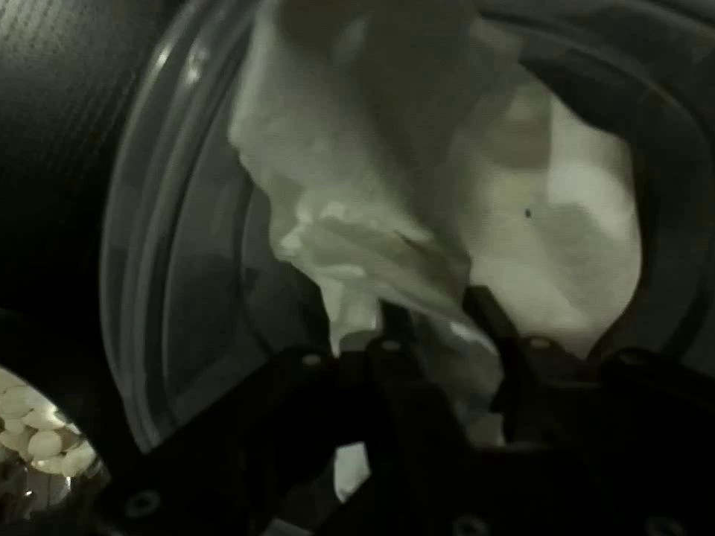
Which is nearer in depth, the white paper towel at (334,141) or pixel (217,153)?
the white paper towel at (334,141)
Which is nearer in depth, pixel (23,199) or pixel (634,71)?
pixel (634,71)
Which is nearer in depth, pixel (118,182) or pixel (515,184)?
pixel (515,184)
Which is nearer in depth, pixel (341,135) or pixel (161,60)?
pixel (341,135)
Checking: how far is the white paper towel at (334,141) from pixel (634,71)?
~9.8 centimeters
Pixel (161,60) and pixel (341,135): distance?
~7.3 centimeters
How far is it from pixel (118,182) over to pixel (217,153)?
~4.0 centimeters
